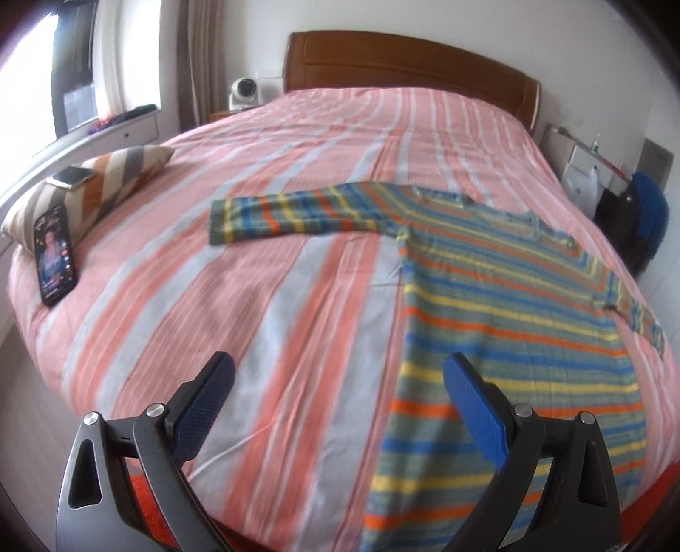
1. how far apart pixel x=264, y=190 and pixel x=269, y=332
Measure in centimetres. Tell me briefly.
~24.5 cm
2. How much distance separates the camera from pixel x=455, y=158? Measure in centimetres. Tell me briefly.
64.4 cm, roughly.
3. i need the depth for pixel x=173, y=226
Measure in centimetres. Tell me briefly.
Roughly 28.6 cm from the viewpoint.
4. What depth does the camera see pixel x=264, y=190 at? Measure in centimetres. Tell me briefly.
The depth is 36.1 cm.
